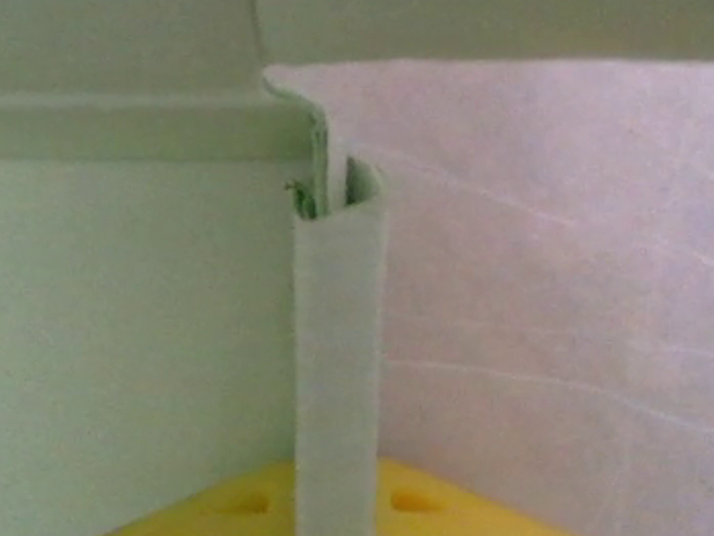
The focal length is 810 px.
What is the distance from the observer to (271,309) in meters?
0.09

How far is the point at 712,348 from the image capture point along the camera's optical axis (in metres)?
0.09

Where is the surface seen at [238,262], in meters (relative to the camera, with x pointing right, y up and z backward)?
(-0.014, 0.001, -0.092)

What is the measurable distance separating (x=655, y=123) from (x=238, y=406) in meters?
0.06

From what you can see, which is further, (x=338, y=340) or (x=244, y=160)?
(x=244, y=160)

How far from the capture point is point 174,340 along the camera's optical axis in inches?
3.68

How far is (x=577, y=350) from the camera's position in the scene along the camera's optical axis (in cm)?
9.4

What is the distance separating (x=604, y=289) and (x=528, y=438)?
0.064 ft

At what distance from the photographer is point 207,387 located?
0.09 metres

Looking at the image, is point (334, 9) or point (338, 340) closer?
point (338, 340)

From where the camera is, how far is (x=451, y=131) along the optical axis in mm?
89

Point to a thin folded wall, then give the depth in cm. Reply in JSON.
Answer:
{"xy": [338, 383], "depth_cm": 5.7}

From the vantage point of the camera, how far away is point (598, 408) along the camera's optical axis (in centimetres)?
9.5

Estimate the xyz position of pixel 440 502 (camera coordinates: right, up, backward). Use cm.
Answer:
(0.8, -2.3, -8.2)

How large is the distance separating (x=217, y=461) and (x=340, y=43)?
5.1 centimetres

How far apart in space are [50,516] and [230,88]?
0.06 m

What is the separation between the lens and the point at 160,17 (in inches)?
3.37
